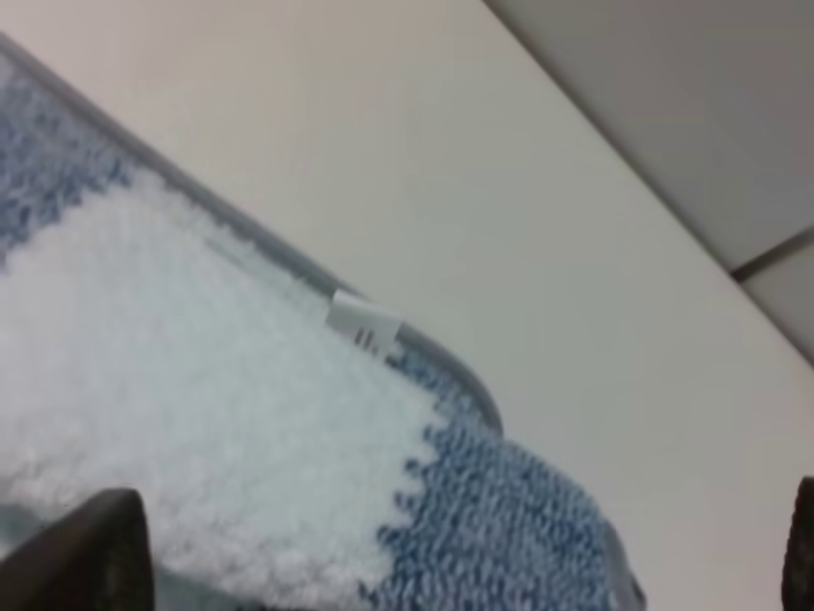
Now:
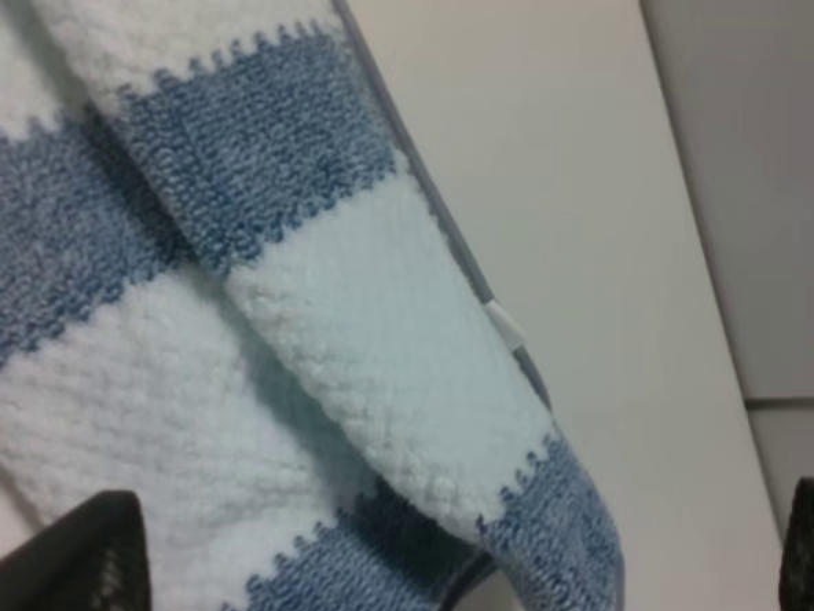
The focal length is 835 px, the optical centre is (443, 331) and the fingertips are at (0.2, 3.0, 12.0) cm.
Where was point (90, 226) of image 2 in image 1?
out of view
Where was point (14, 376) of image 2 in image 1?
out of view
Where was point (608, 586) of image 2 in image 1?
[599, 591]
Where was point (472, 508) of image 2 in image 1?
[344, 577]
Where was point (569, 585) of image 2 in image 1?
out of view
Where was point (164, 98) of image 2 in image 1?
out of view
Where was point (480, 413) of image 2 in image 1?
[313, 440]
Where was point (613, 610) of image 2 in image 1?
out of view
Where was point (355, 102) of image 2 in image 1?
[5, 128]
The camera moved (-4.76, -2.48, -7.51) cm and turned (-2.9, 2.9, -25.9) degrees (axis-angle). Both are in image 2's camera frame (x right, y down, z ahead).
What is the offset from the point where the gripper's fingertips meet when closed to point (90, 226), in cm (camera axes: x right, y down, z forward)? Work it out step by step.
In image 1: out of view, so can't triangulate
Depth by eye ≈ 21.8 cm
Right of the camera = (x - centre x) × depth / focal length = (90 - 443) × 21.8 / 835 = -9.2 cm
Down from the camera = (y - centre y) × depth / focal length = (226 - 331) × 21.8 / 835 = -2.7 cm
From the fingertips = (right, down, depth) - fingertips = (-9.2, -2.7, 21.8) - (0.2, 3.0, 12.0) = (-9.4, -5.7, 9.8) cm
If I closed now, would that point be between the fingertips? no
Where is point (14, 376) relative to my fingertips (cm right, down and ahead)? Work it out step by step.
In image 1: out of view, so can't triangulate
Depth by eye ≈ 21.5 cm
Right of the camera ≈ -10.9 cm
Down from the camera ≈ 1.1 cm
From the fingertips = (right, down, depth) - fingertips = (-10.9, 1.1, 21.5) - (0.2, 3.0, 12.0) = (-11.1, -1.9, 9.5) cm
If I closed now, would that point be between the fingertips? no
